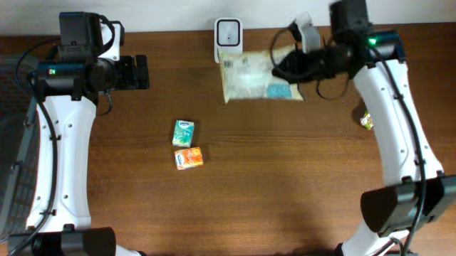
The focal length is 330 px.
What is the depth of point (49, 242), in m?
0.449
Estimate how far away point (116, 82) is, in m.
0.604
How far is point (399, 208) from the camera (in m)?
0.431
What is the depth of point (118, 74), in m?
0.604
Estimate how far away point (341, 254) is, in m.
0.695
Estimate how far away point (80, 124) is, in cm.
44.2
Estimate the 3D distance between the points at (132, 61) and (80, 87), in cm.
19.5
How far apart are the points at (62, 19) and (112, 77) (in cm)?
12.2
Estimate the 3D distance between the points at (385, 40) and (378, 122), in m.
0.127
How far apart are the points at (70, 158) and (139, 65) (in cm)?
28.1
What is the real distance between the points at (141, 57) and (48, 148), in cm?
28.6
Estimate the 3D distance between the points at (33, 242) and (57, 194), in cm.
7.9
